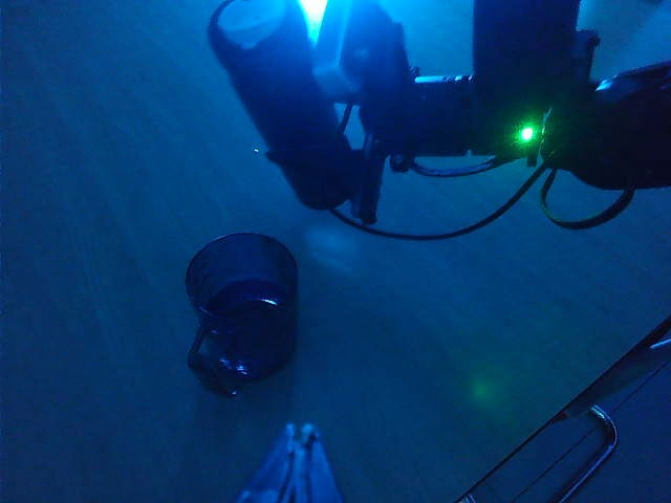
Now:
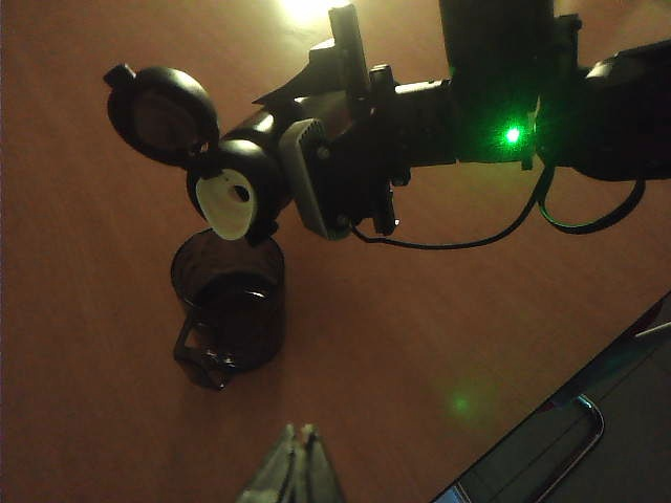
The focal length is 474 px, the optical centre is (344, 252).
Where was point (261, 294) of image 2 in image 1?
[273, 302]
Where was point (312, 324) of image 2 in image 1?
[324, 332]
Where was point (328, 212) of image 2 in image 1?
moved
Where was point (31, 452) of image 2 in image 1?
[46, 457]
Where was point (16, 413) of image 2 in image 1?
[31, 418]
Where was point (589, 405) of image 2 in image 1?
[602, 415]
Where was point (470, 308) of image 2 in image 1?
[482, 318]
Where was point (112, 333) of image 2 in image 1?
[127, 340]
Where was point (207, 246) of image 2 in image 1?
[221, 254]
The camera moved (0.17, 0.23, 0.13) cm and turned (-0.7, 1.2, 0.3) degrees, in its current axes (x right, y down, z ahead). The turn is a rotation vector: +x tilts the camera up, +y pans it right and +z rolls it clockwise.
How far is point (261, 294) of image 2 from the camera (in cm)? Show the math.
Match in image 1: (273, 302)
Lens distortion: small
Corrected for the turn = (273, 302) rotated by (0.7, -1.2, -0.3) degrees = (263, 297)
Parallax in y = 297 − 294 = 3 px, too small to triangulate
Depth ≈ 39.5 cm
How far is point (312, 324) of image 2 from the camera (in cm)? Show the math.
Match in image 1: (324, 332)
Lens distortion: small
Corrected for the turn = (324, 332) rotated by (0.7, -1.2, -0.3) degrees = (314, 326)
Parallax in x = 314 − 312 = 2 px, too small to triangulate
Depth ≈ 41.4 cm
